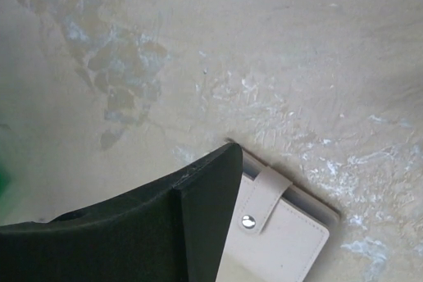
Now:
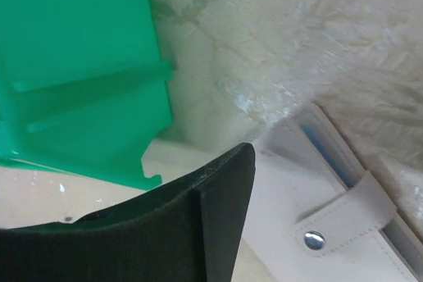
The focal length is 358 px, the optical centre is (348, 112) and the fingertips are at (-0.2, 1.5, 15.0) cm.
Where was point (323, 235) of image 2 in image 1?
[252, 216]
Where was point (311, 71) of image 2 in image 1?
[216, 121]
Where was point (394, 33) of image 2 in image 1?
[247, 80]
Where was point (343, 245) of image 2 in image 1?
[267, 218]
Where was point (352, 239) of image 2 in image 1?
[270, 212]
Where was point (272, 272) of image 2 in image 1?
[233, 258]
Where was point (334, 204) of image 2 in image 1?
[249, 192]
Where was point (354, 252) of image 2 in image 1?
[275, 220]
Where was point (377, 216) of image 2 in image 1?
[276, 189]
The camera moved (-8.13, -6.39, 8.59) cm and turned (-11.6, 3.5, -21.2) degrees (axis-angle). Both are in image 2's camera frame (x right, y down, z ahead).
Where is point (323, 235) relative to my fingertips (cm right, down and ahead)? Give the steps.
Same point in image 1: (252, 216)
Lens distortion: small
Without the rotation = (252, 216) rotated by (11.6, -3.5, 21.2) degrees = (213, 99)
Disparity in y = 99 - 235 = -136 px
Pixels from centre = 99 - 112 = -13 px
Depth = (focal length × move down - pixels from centre × move ahead) / disparity = (358 × (-6.39) - (-13) × 8.59) / (-136) = (-2287.62 - (-111.67)) / (-136) = -2175.95 / (-136) = 16.0 cm
Right of the camera = (x - centre x) × depth / focal length = (323 - 348) × 16.0 / 358 = -1.1 cm
Down from the camera = (y - centre y) × depth / focal length = (235 - 112) × 16.0 / 358 = 5.5 cm
From the fingertips = (right, down, depth) - fingertips = (-1.1, 5.5, 16.0) - (-0.2, 1.5, 15.0) = (-0.9, 4.0, 1.0) cm
Is that point where the fingertips would close? no
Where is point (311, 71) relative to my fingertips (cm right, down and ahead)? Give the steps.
Same point in image 1: (216, 121)
Lens distortion: small
Without the rotation = (216, 121) rotated by (11.6, -3.5, 21.2) degrees = (206, -7)
Disparity in x = 206 - 311 = -105 px
Pixels from centre = 206 - 348 = -142 px
Depth = (focal length × move right - pixels from centre × move ahead) / disparity = (358 × (-8.13) - (-142) × 8.59) / (-105) = (-2910.54 - (-1219.78)) / (-105) = -1690.76 / (-105) = 16.1 cm
Right of the camera = (x - centre x) × depth / focal length = (311 - 348) × 16.1 / 358 = -1.7 cm
Down from the camera = (y - centre y) × depth / focal length = (71 - 112) × 16.1 / 358 = -1.8 cm
From the fingertips = (right, down, depth) - fingertips = (-1.7, -1.8, 16.1) - (-0.2, 1.5, 15.0) = (-1.5, -3.3, 1.1) cm
Is that point where the fingertips would close? no
